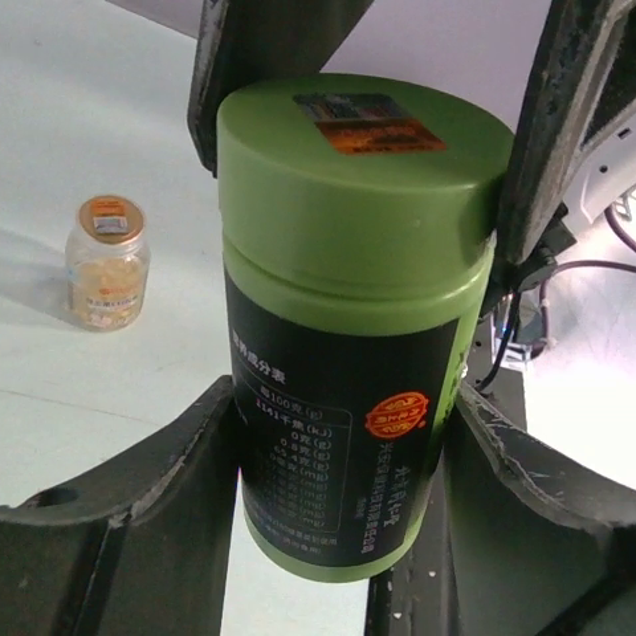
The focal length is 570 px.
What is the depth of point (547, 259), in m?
0.420
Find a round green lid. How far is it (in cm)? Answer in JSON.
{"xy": [365, 158], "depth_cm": 8.1}
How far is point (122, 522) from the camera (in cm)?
6.5
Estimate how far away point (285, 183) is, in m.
0.078
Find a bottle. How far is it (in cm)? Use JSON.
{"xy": [106, 245], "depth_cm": 33.1}
